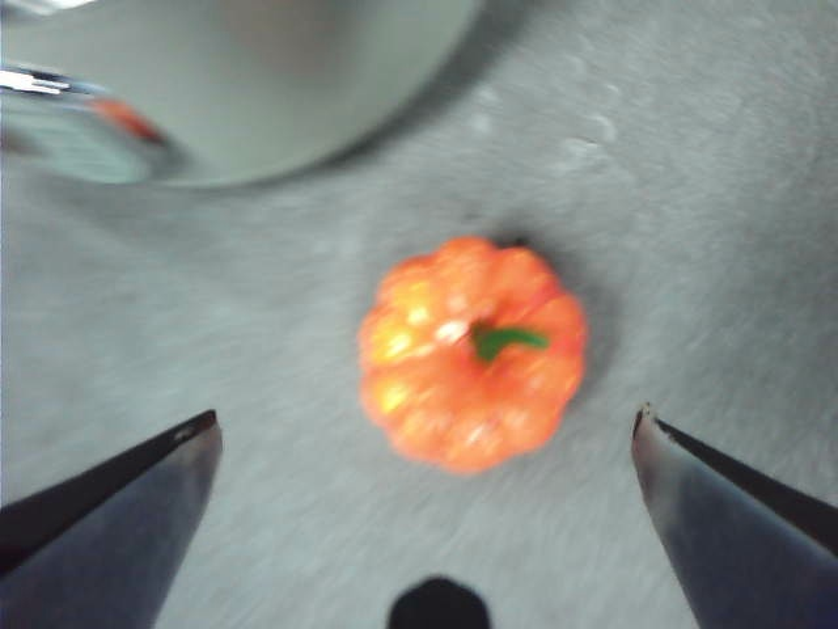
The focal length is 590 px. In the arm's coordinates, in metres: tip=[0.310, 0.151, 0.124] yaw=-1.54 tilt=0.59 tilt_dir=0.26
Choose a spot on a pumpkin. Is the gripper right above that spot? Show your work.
Pumpkin: at (472, 351)
Spot straight below the gripper: (453, 428)
Gap right in the picture ≈ 0.006 m
Gap up in the picture ≈ 0.025 m
Picture right, in the arm's axes = (cos(yaw), sin(yaw)) = (cos(-1.54), sin(-1.54)) = (0.031, -1.000)
Picture up, in the arm's axes = (-sin(yaw), cos(yaw)) = (1.000, 0.031)
Move = gap right * picture right + gap up * picture up = 0.006 * (0.031, -1.000) + 0.025 * (1.000, 0.031) = (0.025, -0.005) m
Target = tip + move = (0.310, 0.151) + (0.025, -0.005) = (0.335, 0.146) m
Length of the move = sqrt(0.025^2 + (-0.005)^2) = 0.025 m
Lined up (within 0.02 m)? 0.025 >= 0.02, so no
